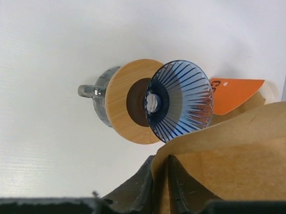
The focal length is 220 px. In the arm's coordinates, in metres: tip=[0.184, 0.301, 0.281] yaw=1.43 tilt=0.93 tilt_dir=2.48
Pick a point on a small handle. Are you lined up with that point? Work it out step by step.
Small handle: at (85, 91)
Where the gripper would land if lowered straight down: (75, 128)
Gap right in the image ≈ 0.003 m
Gap up in the image ≈ 0.057 m
Image right, in the arm's axes = (cos(yaw), sin(yaw)) = (cos(1.43), sin(1.43)) = (0.140, 0.990)
Image up, in the arm's axes = (-sin(yaw), cos(yaw)) = (-0.990, 0.140)
Move = gap right × image right + gap up × image up = 0.003 × (0.140, 0.990) + 0.057 × (-0.990, 0.140) = (-0.056, 0.011) m
New position = tip + move = (0.184, 0.301) + (-0.056, 0.011) = (0.128, 0.312) m
Length of the move = √((-0.056)² + 0.011²) = 0.057 m
Lined up (within 0.02 m)? 0.057 ≥ 0.02, so no
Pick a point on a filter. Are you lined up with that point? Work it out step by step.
Filter: at (247, 183)
Where the gripper would land if lowered straight down: (75, 128)
Gap right in the image ≈ 0.045 m
Gap up in the image ≈ -0.017 m
Image right, in the arm's axes = (cos(yaw), sin(yaw)) = (cos(1.43), sin(1.43)) = (0.140, 0.990)
Image up, in the arm's axes = (-sin(yaw), cos(yaw)) = (-0.990, 0.140)
Move = gap right × image right + gap up × image up = 0.045 × (0.140, 0.990) + (-0.017) × (-0.990, 0.140) = (0.023, 0.042) m
New position = tip + move = (0.184, 0.301) + (0.023, 0.042) = (0.207, 0.343) m
Length of the move = √(0.023² + 0.042²) = 0.048 m
Lined up (within 0.02 m)? 0.048 ≥ 0.02, so no
